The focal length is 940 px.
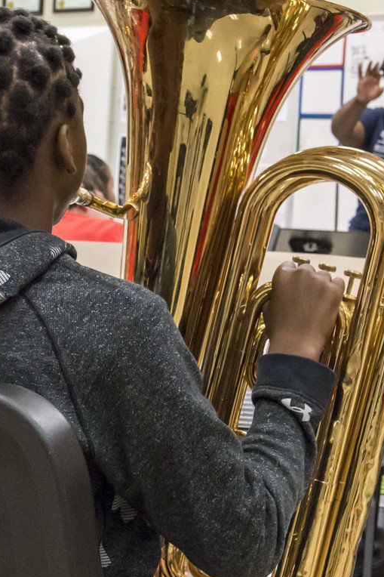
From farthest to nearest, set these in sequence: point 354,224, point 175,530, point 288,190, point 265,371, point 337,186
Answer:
point 337,186, point 354,224, point 288,190, point 265,371, point 175,530

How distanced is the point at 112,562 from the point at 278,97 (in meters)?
0.62

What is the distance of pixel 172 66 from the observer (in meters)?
1.12

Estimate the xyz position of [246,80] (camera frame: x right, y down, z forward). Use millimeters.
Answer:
(64, -244, 1121)

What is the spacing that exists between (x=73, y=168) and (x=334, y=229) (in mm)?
4061

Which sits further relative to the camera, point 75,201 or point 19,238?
point 75,201

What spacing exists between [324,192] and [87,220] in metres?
2.77

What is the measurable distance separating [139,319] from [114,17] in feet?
1.90

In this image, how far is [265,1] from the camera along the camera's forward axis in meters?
1.10

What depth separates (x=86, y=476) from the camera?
642 mm

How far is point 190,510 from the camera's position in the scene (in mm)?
713

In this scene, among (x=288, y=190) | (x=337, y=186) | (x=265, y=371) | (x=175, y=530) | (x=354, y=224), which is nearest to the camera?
(x=175, y=530)

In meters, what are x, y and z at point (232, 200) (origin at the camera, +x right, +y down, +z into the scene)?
(0.05, -0.10, 1.12)

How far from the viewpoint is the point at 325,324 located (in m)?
0.92

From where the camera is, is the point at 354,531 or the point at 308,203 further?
the point at 308,203

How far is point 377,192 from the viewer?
1.02 m

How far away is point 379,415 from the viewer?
101 cm

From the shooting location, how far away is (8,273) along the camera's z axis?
28.3 inches

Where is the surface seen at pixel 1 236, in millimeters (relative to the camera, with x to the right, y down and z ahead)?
(-152, -42, 757)

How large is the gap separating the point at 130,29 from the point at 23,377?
57 centimetres

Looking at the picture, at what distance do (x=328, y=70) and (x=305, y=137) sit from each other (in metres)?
0.35

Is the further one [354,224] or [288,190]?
[354,224]

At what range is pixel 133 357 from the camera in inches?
27.6
